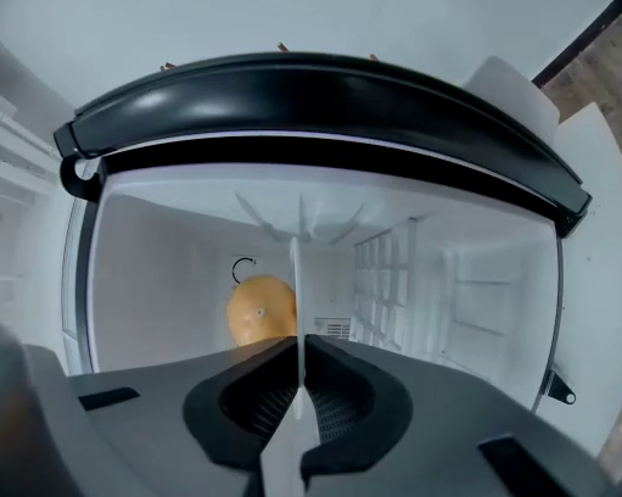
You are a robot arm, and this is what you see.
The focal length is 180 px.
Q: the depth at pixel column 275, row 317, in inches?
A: 4.9 inches.
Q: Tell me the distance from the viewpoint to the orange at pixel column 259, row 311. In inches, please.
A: 4.9 inches.
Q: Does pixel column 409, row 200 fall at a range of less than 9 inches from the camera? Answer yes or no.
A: Yes.
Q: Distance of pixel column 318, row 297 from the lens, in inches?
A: 11.2 inches.
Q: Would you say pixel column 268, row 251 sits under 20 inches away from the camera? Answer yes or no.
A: Yes.
